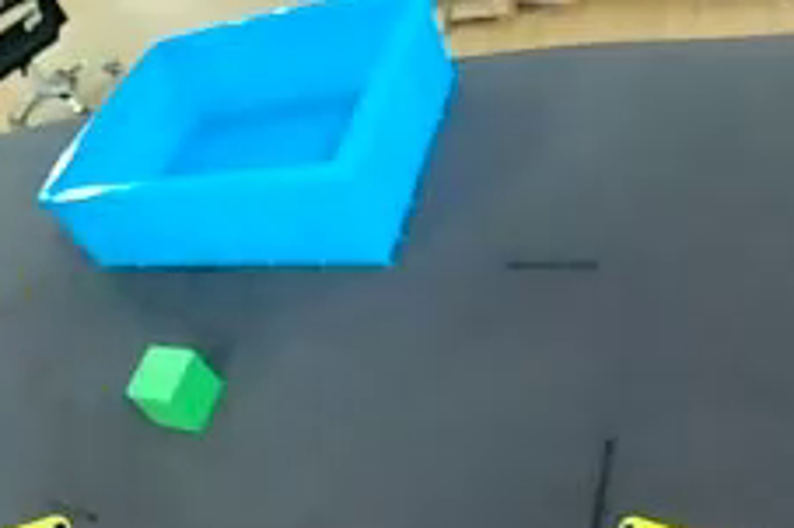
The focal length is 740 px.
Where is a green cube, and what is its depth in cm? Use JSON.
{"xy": [180, 389], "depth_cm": 34.9}
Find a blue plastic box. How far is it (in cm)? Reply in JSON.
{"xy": [264, 141], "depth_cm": 50.6}
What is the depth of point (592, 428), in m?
0.283
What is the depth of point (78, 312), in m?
0.468
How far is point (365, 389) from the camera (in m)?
0.341
